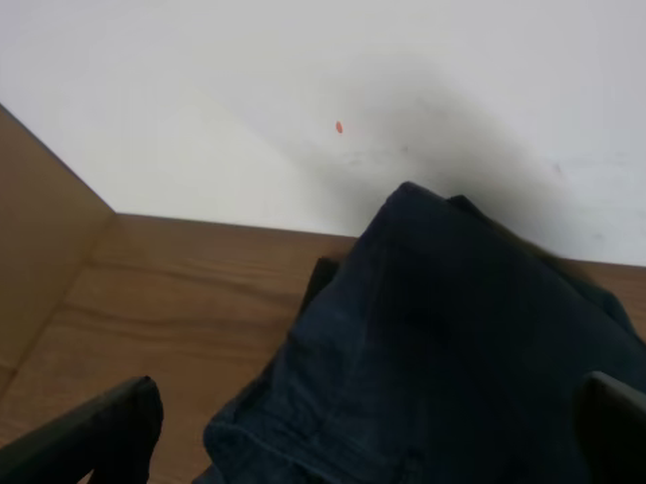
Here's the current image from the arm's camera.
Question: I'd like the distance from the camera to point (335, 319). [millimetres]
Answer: About 335 mm

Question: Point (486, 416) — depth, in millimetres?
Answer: About 279 mm

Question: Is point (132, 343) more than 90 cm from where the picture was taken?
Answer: No

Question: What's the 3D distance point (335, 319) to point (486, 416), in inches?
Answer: About 5.0 in

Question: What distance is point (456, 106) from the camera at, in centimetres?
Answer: About 31.0 cm

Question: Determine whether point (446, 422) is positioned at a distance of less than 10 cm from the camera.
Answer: No

